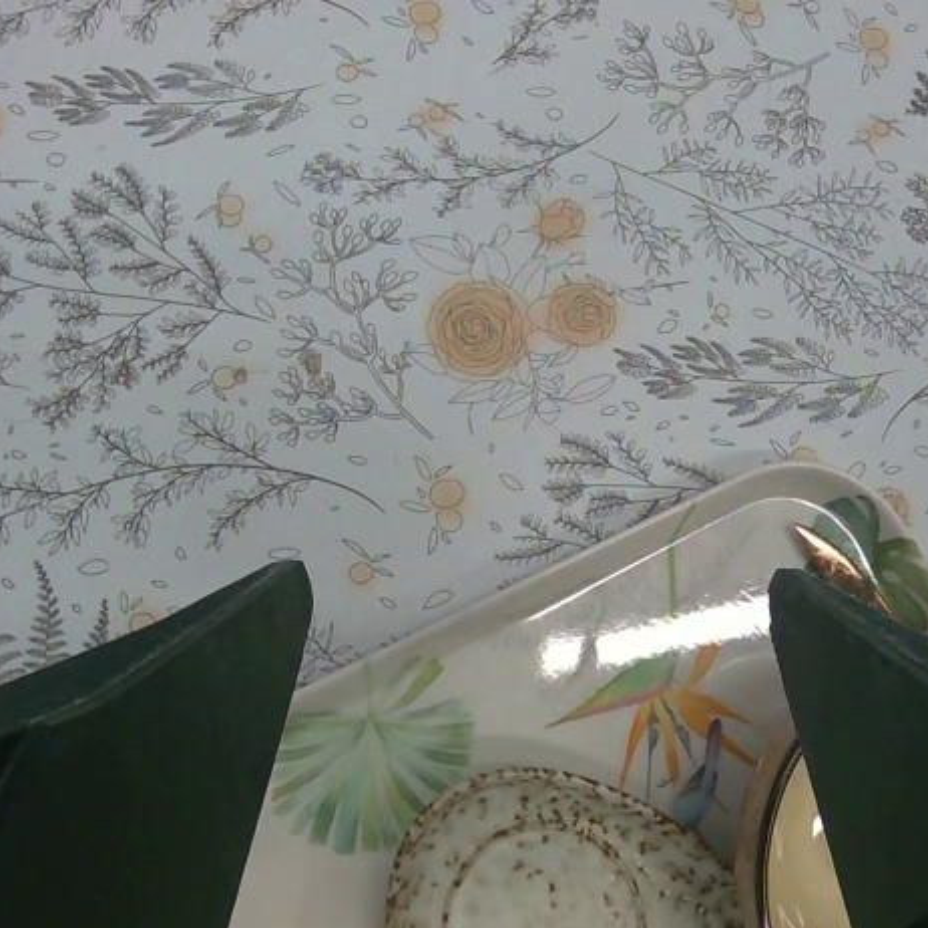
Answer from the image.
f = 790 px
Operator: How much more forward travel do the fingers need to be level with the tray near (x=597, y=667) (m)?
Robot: 0.050 m
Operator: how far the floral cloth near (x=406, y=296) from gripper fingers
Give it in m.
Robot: 0.189 m
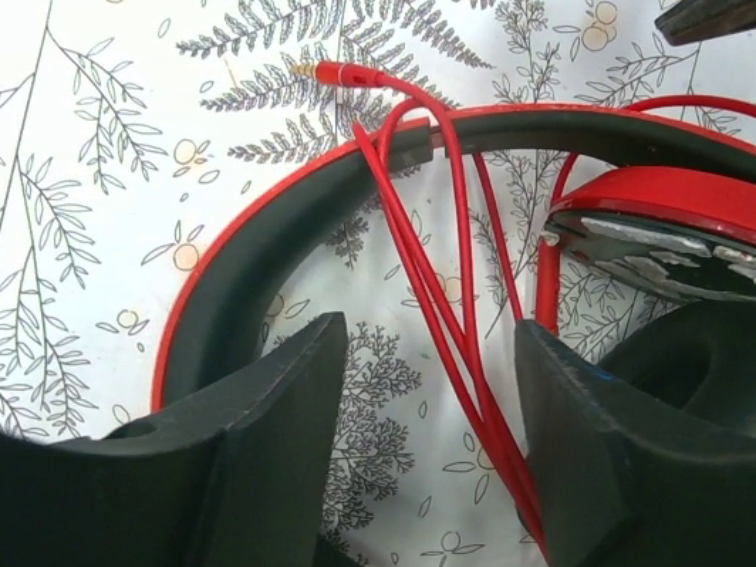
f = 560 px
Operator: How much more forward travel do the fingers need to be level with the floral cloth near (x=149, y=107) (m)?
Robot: 0.069 m
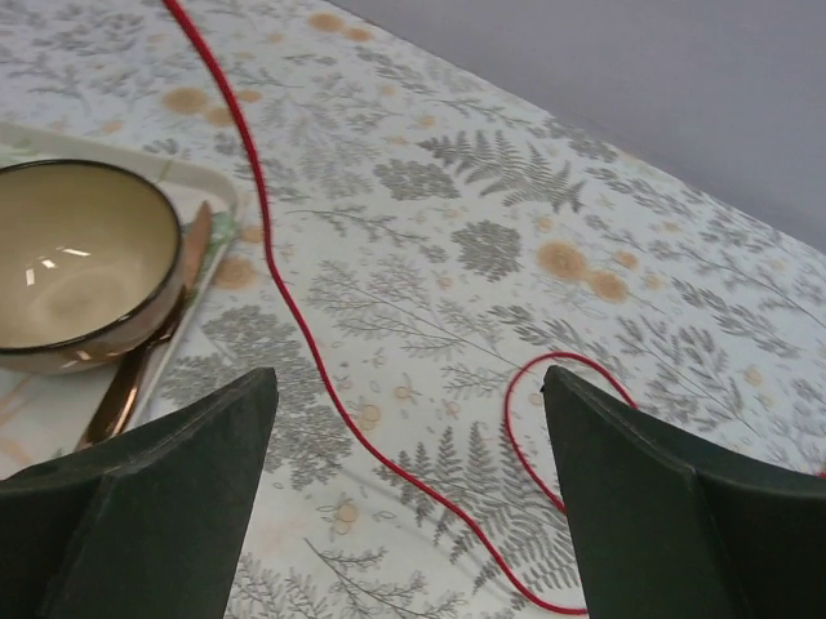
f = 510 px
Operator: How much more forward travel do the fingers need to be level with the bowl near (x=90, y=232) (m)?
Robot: 0.156 m
